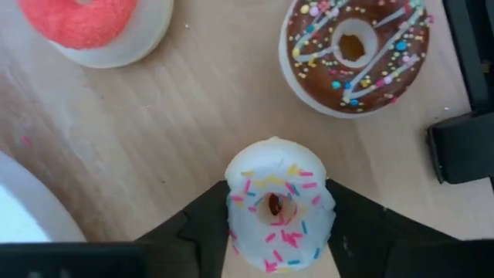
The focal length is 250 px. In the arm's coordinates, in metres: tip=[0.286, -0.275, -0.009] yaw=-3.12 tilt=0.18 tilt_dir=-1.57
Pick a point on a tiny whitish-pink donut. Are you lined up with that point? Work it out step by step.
Tiny whitish-pink donut: pixel (279, 208)
Where the gripper would land: (271, 185)
Offset right in the image: about 0.002 m
Offset up in the image: about -0.006 m
Image right, in the arm's axes = (cos(yaw), sin(yaw)) = (cos(-3.12), sin(-3.12)) = (-1.000, -0.022)
Image up, in the arm's axes = (-sin(yaw), cos(yaw)) = (0.022, -1.000)
Move = offset right * image right + offset up * image up = 0.002 * (-1.000, -0.022) + (-0.006) * (0.022, -1.000) = (-0.002, 0.006) m
New position = tip + move = (0.286, -0.275) + (-0.002, 0.006) = (0.284, -0.269) m
Distance to move = sqrt((-0.002)^2 + 0.006^2) = 0.006 m
Lined up (within 0.02 m)? 0.006 < 0.02, so yes
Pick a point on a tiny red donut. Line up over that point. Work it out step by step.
Tiny red donut: pixel (86, 19)
Where the gripper would land: (271, 185)
Offset right in the image: about -0.060 m
Offset up in the image: about 0.061 m
Image right, in the arm's axes = (cos(yaw), sin(yaw)) = (cos(-3.12), sin(-3.12)) = (-1.000, -0.022)
Image up, in the arm's axes = (-sin(yaw), cos(yaw)) = (0.022, -1.000)
Move = offset right * image right + offset up * image up = -0.060 * (-1.000, -0.022) + 0.061 * (0.022, -1.000) = (0.061, -0.060) m
New position = tip + move = (0.286, -0.275) + (0.061, -0.060) = (0.347, -0.335) m
Distance to move = sqrt(0.061^2 + (-0.060)^2) = 0.086 m
Lined up before moving (within 0.02 m)? 0.086 >= 0.02, so no
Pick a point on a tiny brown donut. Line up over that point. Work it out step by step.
Tiny brown donut: pixel (355, 46)
Where the gripper would land: (271, 185)
Offset right in the image: about 0.026 m
Offset up in the image: about 0.054 m
Image right, in the arm's axes = (cos(yaw), sin(yaw)) = (cos(-3.12), sin(-3.12)) = (-1.000, -0.022)
Image up, in the arm's axes = (-sin(yaw), cos(yaw)) = (0.022, -1.000)
Move = offset right * image right + offset up * image up = 0.026 * (-1.000, -0.022) + 0.054 * (0.022, -1.000) = (-0.025, -0.055) m
New position = tip + move = (0.286, -0.275) + (-0.025, -0.055) = (0.261, -0.330) m
Distance to move = sqrt((-0.025)^2 + (-0.055)^2) = 0.060 m
Lined up before moving (within 0.02 m)? 0.060 >= 0.02, so no
